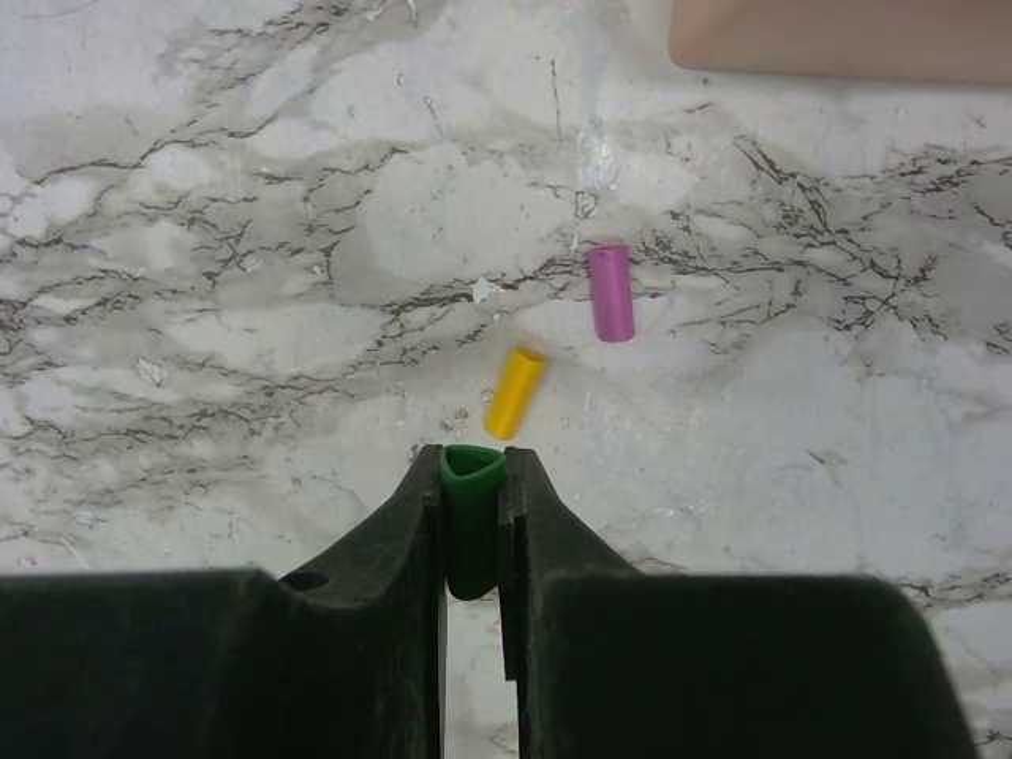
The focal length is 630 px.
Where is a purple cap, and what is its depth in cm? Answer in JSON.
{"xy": [609, 261], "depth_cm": 19.5}
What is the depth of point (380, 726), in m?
0.07
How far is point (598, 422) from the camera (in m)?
0.22
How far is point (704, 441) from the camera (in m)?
0.22
